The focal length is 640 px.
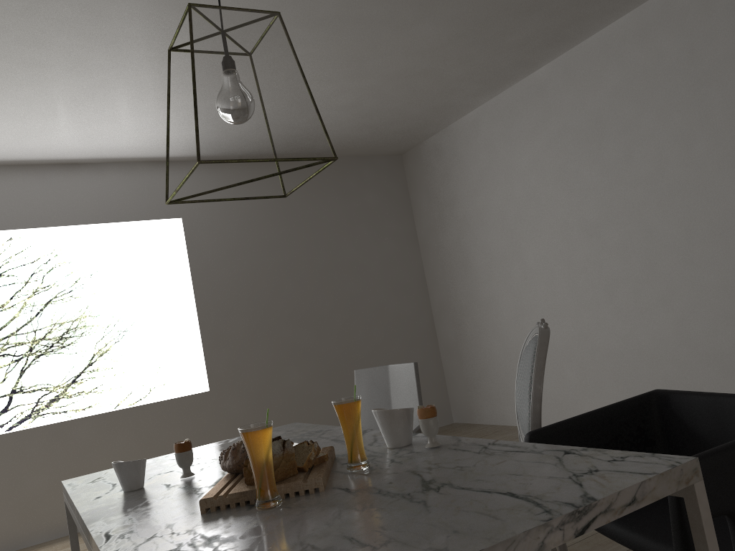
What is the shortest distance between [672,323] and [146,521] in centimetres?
310

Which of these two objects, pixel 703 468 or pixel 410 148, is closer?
pixel 703 468

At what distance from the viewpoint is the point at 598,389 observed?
4044 millimetres

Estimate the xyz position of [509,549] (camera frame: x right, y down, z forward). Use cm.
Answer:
(19, 37, 85)

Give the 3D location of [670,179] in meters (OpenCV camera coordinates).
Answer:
(1.64, -0.52, 3.46)

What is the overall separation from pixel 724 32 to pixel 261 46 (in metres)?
2.73

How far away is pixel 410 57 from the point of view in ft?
11.8

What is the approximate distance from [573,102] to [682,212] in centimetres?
100

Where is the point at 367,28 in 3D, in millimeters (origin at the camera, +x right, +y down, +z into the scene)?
(-2, -1232, 3171)

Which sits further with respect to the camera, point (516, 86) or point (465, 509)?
point (516, 86)

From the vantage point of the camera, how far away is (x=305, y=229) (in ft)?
16.6

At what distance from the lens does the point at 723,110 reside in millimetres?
3167

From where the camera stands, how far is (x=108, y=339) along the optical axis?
4.61m

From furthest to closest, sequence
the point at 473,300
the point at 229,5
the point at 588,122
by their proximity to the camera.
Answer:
the point at 473,300 → the point at 588,122 → the point at 229,5

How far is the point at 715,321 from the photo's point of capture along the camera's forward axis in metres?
3.33

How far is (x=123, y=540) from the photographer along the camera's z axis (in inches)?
48.1

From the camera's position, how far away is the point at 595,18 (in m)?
3.55

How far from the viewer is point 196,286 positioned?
4571 mm

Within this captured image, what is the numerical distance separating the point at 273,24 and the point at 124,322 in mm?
3748

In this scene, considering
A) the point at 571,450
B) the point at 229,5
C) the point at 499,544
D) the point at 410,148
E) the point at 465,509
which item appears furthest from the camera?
the point at 410,148

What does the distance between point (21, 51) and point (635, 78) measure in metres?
3.12

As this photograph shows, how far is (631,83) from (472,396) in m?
2.68

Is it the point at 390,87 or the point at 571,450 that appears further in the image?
the point at 390,87
